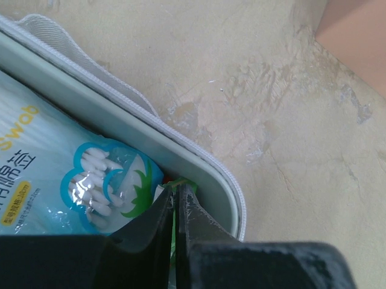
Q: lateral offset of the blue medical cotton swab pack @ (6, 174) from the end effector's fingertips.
Roughly 3.4 in to the left for the blue medical cotton swab pack @ (6, 174).

